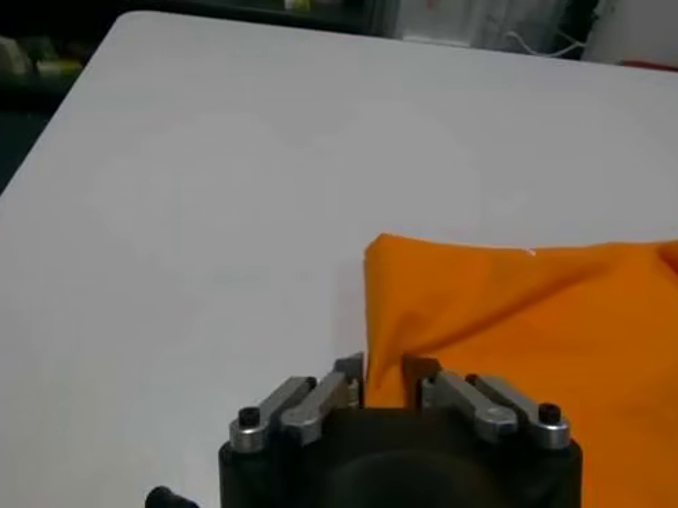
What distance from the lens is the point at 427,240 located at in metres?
0.279

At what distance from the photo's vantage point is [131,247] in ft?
0.892

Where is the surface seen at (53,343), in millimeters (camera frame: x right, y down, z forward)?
(-137, 43, 224)

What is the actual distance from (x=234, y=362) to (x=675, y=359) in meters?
0.250

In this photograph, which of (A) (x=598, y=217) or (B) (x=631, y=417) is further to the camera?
(A) (x=598, y=217)

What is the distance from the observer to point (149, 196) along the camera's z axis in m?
0.304

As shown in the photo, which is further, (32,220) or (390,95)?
(390,95)

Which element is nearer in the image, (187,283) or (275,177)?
(187,283)

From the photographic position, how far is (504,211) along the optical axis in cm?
33.7

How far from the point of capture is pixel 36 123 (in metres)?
1.673

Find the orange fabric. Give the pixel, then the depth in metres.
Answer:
[568,331], 0.258 metres

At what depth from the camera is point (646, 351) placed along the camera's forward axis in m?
0.254

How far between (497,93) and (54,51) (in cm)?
174.7

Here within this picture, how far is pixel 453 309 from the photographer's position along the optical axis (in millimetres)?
251

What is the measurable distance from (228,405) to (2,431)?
0.297 feet

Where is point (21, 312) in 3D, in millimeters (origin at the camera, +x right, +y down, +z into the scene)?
(-158, 29, 233)

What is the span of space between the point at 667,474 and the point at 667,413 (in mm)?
35

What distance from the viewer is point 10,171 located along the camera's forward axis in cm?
149.8
